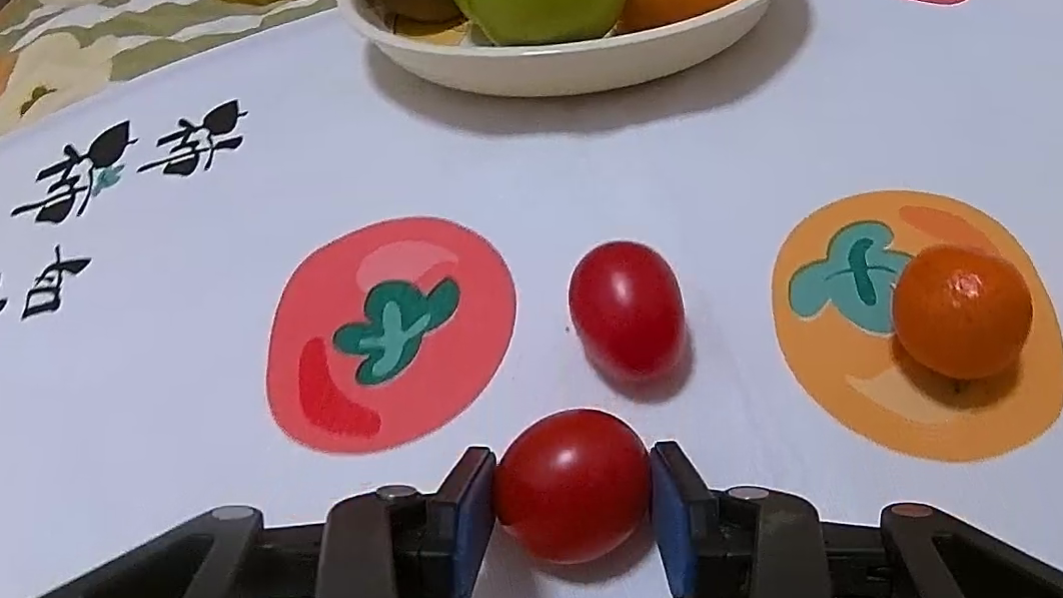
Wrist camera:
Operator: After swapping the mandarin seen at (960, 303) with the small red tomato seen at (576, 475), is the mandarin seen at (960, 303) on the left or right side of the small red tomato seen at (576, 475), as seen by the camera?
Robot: left
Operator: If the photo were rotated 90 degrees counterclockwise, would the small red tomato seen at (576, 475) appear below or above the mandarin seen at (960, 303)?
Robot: below
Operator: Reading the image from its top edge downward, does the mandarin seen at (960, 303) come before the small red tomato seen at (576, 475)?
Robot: yes
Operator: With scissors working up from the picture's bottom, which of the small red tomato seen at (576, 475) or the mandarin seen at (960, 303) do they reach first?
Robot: the small red tomato
